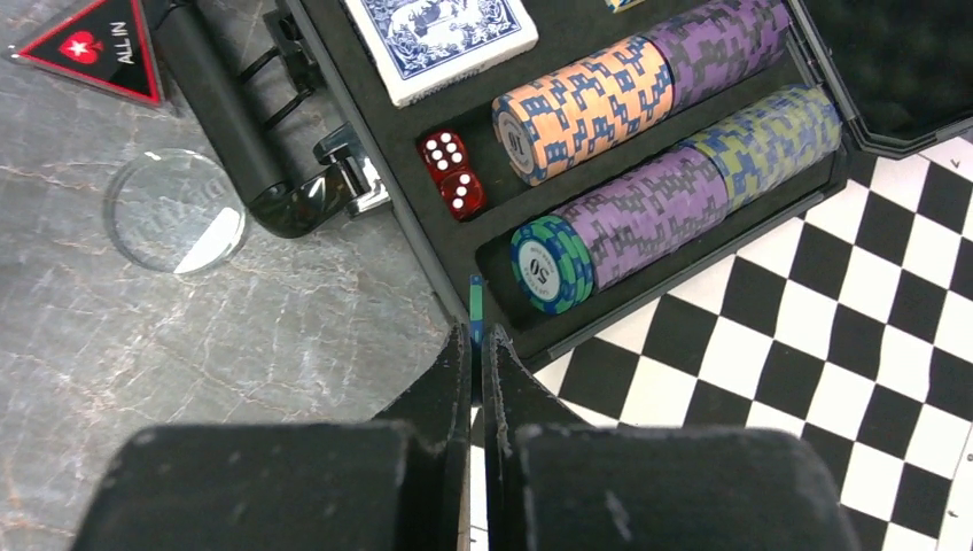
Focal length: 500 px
I'm about to grab the small red die at [460, 188]. How wide is it (centimetres)?
~1.7 cm.

Please report the distance between the lens and the small red die at [460, 188]. In centimetres, please.
~20.6 cm.

